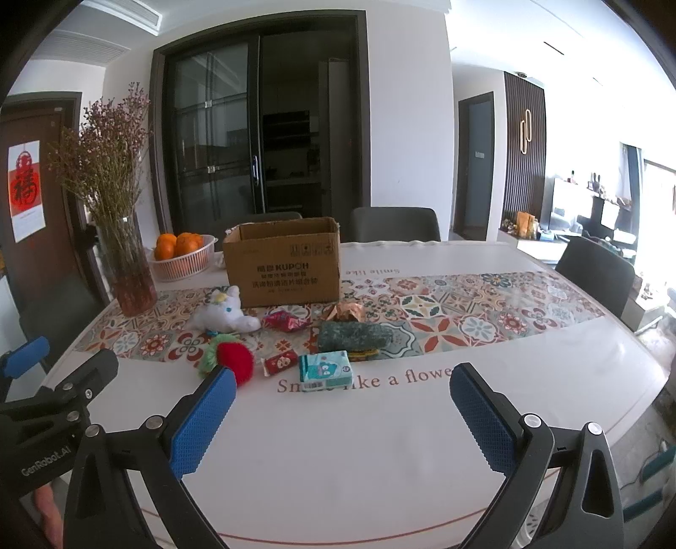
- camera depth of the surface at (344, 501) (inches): 8
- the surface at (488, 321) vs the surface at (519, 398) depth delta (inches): 7
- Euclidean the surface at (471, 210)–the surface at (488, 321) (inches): 135
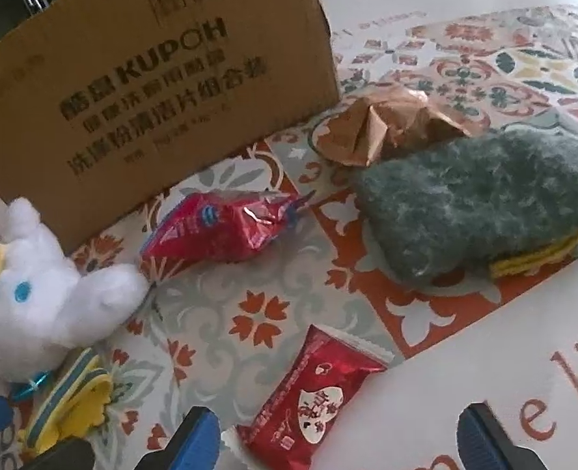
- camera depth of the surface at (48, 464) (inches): 4
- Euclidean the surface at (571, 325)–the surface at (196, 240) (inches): 7
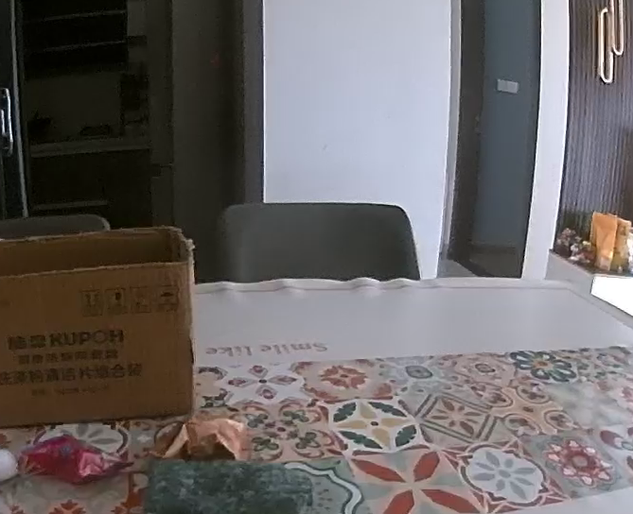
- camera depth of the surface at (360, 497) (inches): 17
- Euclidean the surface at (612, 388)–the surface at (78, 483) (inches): 24
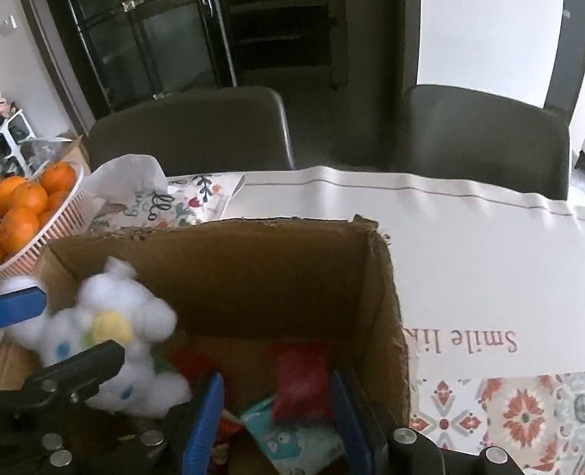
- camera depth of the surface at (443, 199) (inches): 16
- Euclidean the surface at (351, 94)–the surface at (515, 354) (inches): 55
